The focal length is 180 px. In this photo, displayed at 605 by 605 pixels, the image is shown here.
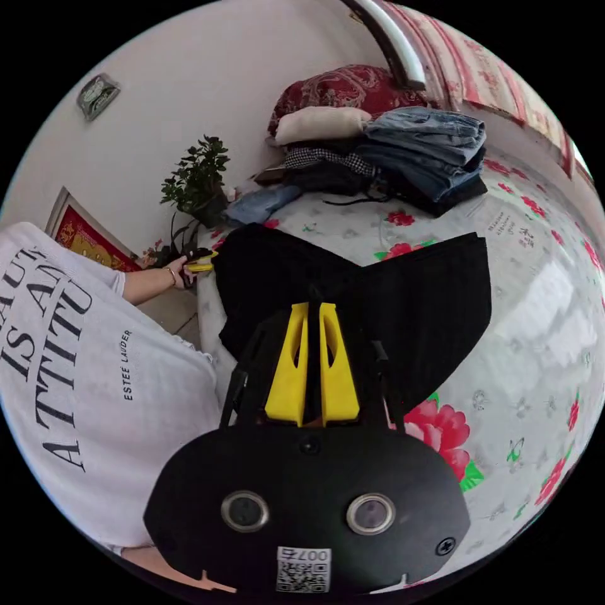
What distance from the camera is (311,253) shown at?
1.917 ft

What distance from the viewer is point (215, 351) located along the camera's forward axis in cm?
52.9

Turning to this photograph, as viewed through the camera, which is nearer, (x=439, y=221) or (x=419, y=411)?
(x=419, y=411)

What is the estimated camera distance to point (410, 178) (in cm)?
46.4

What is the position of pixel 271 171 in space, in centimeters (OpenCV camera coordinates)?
(-24.9, -108.7, 115.6)

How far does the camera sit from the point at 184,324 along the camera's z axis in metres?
2.155

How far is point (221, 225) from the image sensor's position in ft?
3.580

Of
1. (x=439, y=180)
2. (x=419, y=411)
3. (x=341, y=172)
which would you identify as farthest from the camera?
(x=341, y=172)

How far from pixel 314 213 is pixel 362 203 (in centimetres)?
22.1

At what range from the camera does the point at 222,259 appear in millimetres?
755

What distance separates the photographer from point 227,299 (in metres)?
0.612

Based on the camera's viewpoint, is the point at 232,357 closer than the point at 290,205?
Yes

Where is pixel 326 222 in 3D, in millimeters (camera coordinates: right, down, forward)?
(99, -351, 678)

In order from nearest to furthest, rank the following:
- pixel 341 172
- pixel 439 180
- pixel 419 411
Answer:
pixel 419 411 → pixel 439 180 → pixel 341 172

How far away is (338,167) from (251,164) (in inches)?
46.21

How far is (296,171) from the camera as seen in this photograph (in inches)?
30.83

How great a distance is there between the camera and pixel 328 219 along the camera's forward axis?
2.244ft

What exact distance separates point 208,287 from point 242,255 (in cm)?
21.7

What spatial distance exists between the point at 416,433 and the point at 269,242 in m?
0.750

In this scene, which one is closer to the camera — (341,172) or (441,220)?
(441,220)

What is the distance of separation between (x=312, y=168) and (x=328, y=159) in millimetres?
109

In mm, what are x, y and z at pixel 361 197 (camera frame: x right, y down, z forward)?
(270, -506, 695)

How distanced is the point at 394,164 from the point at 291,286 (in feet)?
1.990
